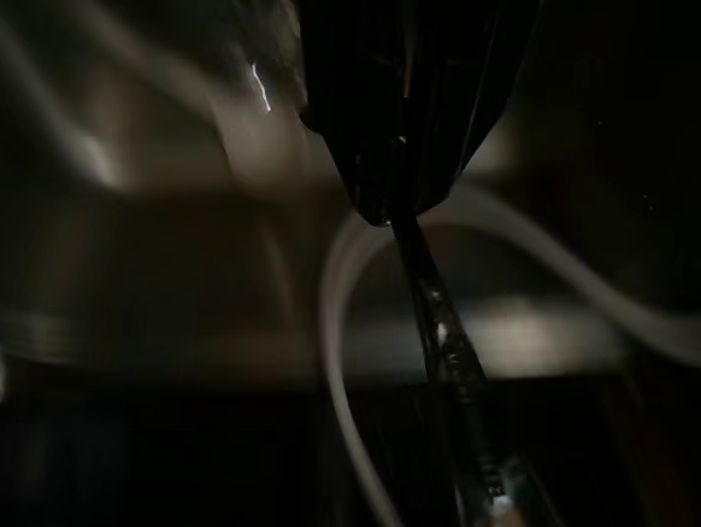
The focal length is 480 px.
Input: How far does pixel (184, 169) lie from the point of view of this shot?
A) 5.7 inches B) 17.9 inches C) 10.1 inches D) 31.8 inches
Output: B
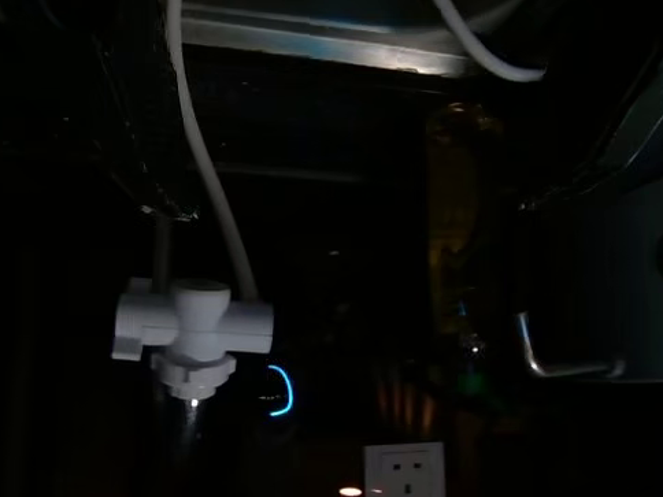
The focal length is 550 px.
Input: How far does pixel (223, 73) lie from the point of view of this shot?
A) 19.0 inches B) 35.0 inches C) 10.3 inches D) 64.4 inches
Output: A
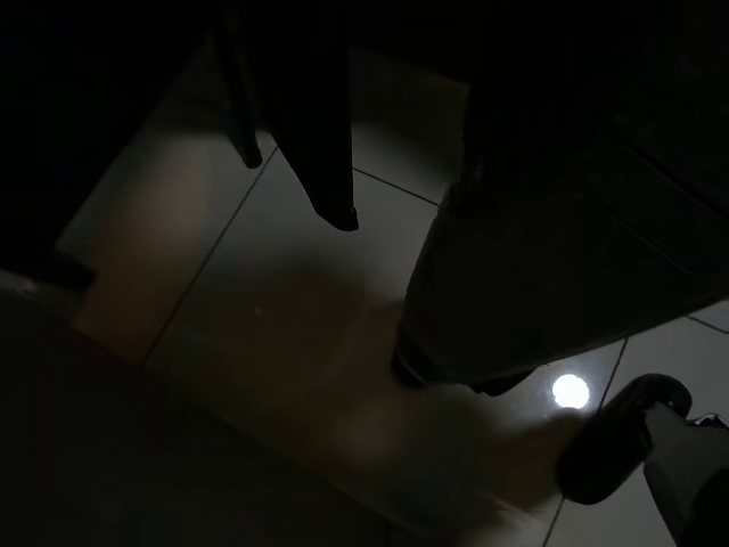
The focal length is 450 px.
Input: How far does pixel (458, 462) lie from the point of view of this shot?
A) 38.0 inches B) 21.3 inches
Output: B
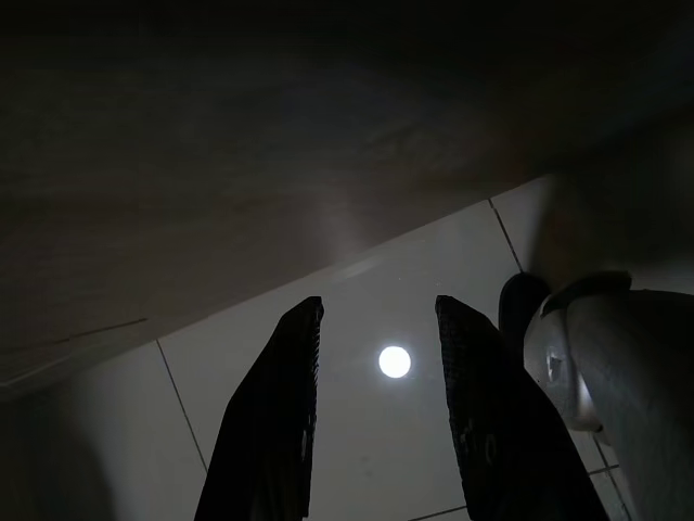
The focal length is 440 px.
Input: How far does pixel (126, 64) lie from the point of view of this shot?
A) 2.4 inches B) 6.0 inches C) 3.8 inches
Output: A
